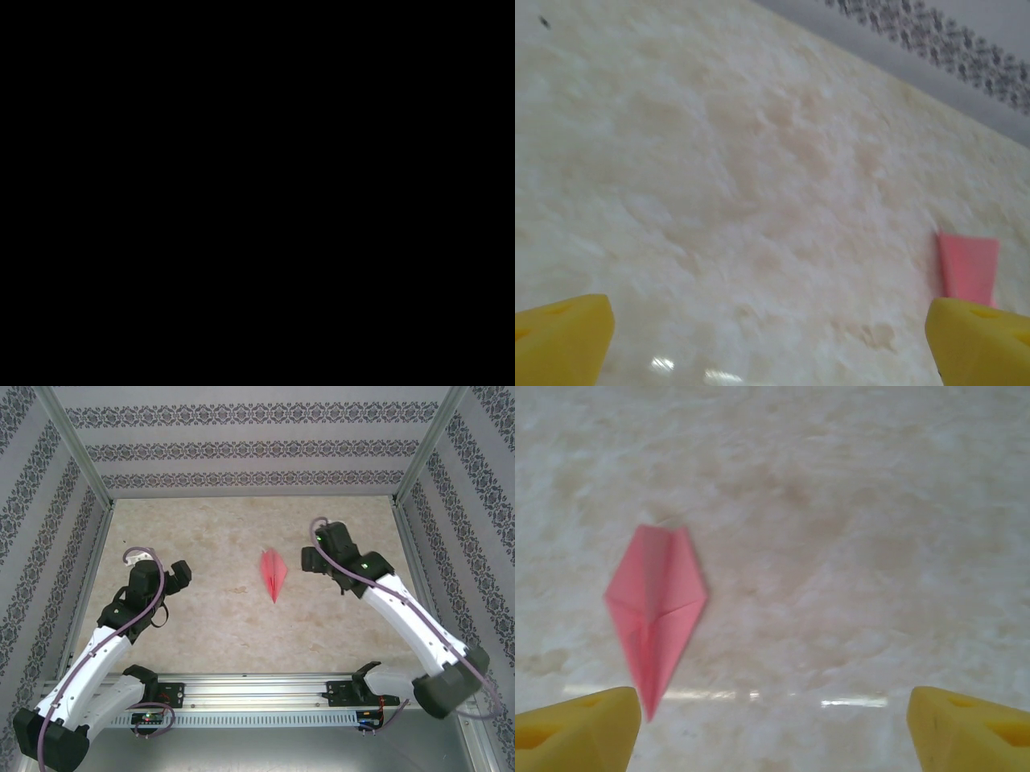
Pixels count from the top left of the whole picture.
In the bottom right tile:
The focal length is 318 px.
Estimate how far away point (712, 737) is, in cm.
30.0
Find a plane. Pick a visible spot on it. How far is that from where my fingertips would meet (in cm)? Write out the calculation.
Where the fingertips would meet: pixel (774, 701), depth ≈ 9.3 cm
Plane: pixel (656, 607), depth ≈ 33.5 cm
Ahead = object depth − fingertip depth = 33.5 − 9.3 = 24.2 cm
Right of the fingertips ≈ -12.4 cm
Down from the fingertips ≈ -0.9 cm
Total distance = √(ahead² + right² + down²) = √(24.2² + (-12.4)² + (-0.9)²) = 27.2 cm
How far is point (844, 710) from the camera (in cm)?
31.0
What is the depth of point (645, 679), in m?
0.313
